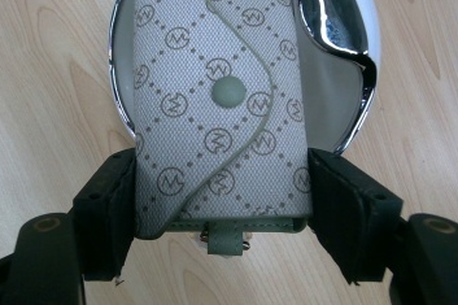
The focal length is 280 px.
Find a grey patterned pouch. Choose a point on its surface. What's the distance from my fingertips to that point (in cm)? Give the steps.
Where the fingertips would meet: pixel (221, 165), depth ~ 11.2 cm
Grey patterned pouch: pixel (223, 184), depth ~ 8.4 cm
Ahead = object depth - fingertip depth = 8.4 - 11.2 = -2.8 cm
Right of the fingertips ~ -0.2 cm
Down from the fingertips ~ 0.4 cm
Straight-line distance = sqrt(ahead**2 + right**2 + down**2) = sqrt((-2.8)**2 + (-0.2)**2 + 0.4**2) = 2.8 cm
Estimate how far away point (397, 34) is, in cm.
24.3
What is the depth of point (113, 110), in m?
0.212
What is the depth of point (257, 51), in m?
0.088
